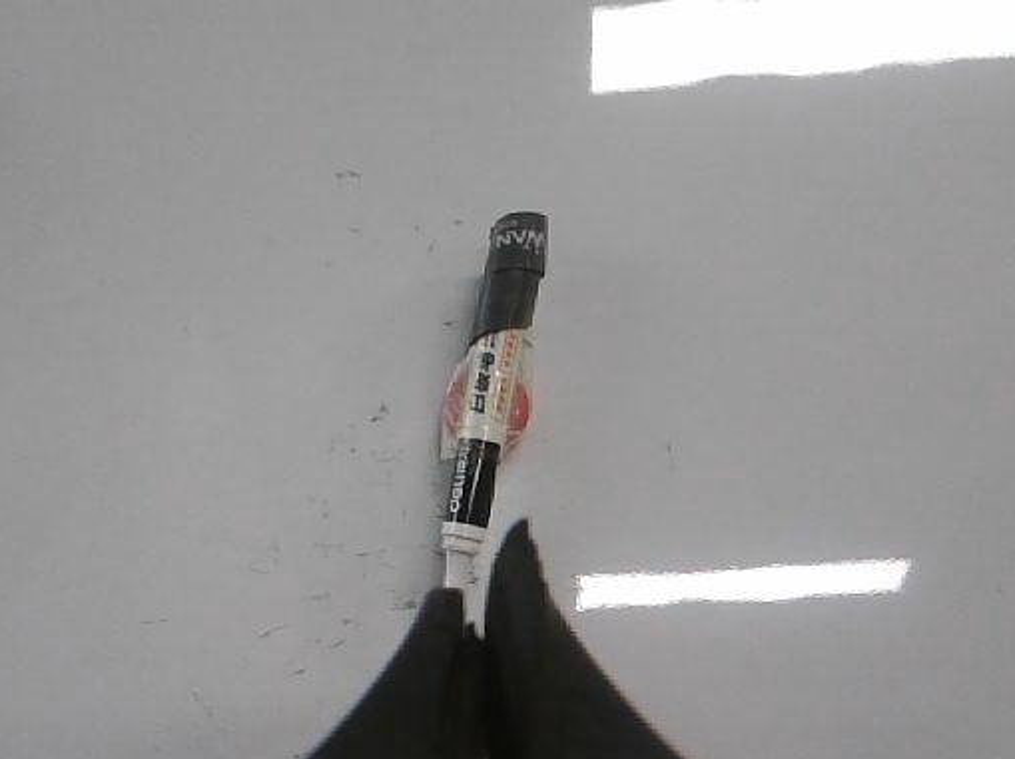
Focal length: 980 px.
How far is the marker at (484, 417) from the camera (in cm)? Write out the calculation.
Actual size ≈ 12.3 cm
Edges: (447, 568), (535, 214)
Size in pixels = √((535 - 447)² + (568 - 214)²) = 365 px
Depth = focal length × actual size / size in pixels = 980 × 12.3 / 365 = 33.0 cm
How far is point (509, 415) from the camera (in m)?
0.324
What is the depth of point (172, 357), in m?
0.352
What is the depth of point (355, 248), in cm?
36.0
